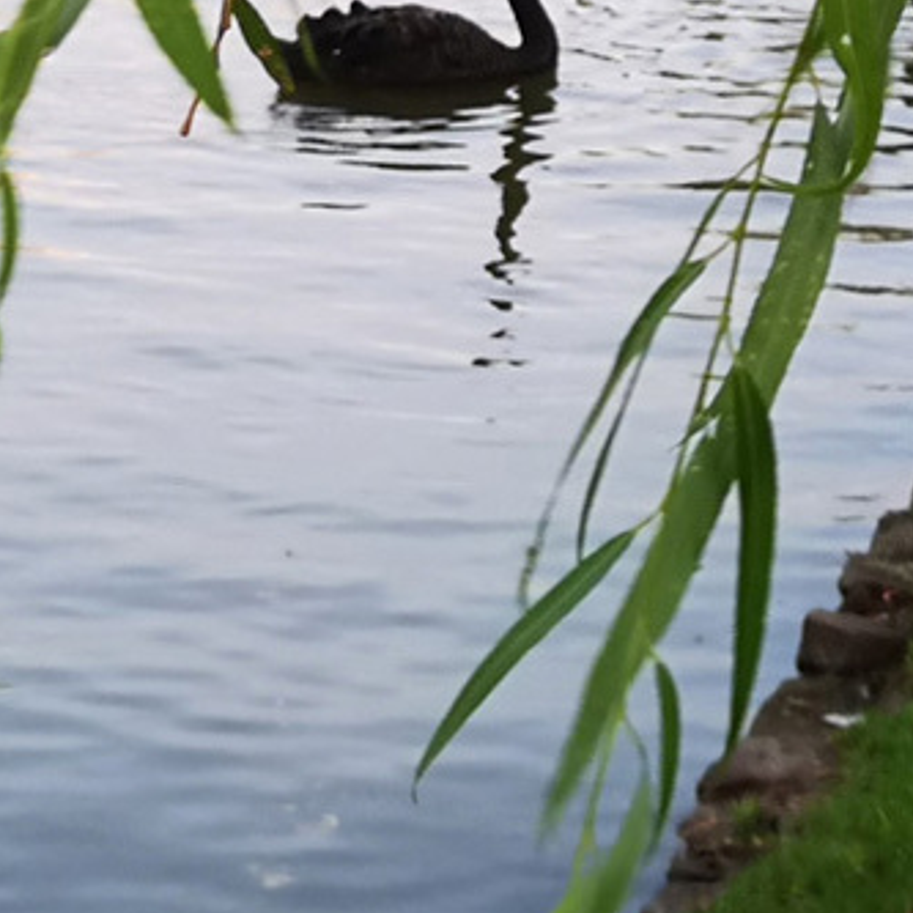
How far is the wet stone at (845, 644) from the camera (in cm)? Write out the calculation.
Opposite edges: (799, 640), (905, 650)
Real size: about 18.5 cm
Size in pixels = sqrt((905 - 799)^2 + (650 - 640)^2) = 106 px
Focal length: about 3230 px
Depth = focal length * real size / size in pixels = 3230 * 18.5 / 106 = 563.7 cm
